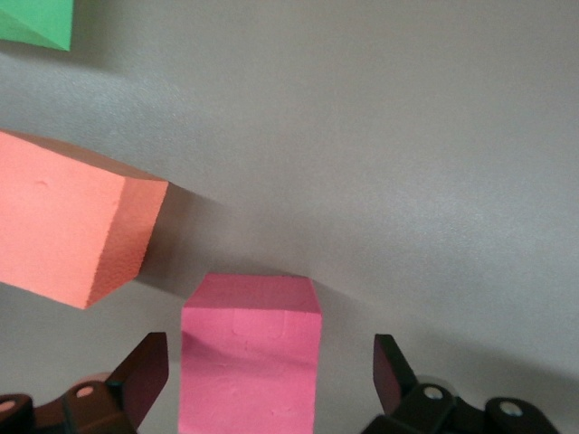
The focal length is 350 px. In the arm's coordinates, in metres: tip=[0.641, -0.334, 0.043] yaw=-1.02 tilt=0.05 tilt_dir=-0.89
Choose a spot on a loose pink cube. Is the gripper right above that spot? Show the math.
Loose pink cube: at (254, 312)
Where the gripper would land: (270, 353)
Gap right in the picture ≈ -0.006 m
Gap up in the picture ≈ 0.023 m
Picture right, in the arm's axes = (cos(yaw), sin(yaw)) = (cos(-1.02), sin(-1.02)) = (0.523, -0.852)
Picture up, in the arm's axes = (-sin(yaw), cos(yaw)) = (0.852, 0.523)
Move = gap right × picture right + gap up × picture up = -0.006 × (0.523, -0.852) + 0.023 × (0.852, 0.523) = (0.016, 0.017) m
Goal = tip + move = (0.641, -0.334) + (0.016, 0.017) = (0.657, -0.317) m
Distance to move = √(0.016² + 0.017²) = 0.023 m
Lined up (within 0.02 m)? 0.023 ≥ 0.02, so no
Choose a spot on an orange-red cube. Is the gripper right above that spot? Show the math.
Orange-red cube: at (63, 227)
Where the gripper would land: (270, 353)
Gap right in the picture ≈ -0.083 m
Gap up in the picture ≈ 0.063 m
Picture right, in the arm's axes = (cos(yaw), sin(yaw)) = (cos(-1.02), sin(-1.02)) = (0.523, -0.852)
Picture up, in the arm's axes = (-sin(yaw), cos(yaw)) = (0.852, 0.523)
Move = gap right × picture right + gap up × picture up = -0.083 × (0.523, -0.852) + 0.063 × (0.852, 0.523) = (0.010, 0.104) m
Goal = tip + move = (0.641, -0.334) + (0.010, 0.104) = (0.651, -0.230) m
Distance to move = √(0.010² + 0.104²) = 0.104 m
Lined up (within 0.02 m)? 0.104 ≥ 0.02, so no
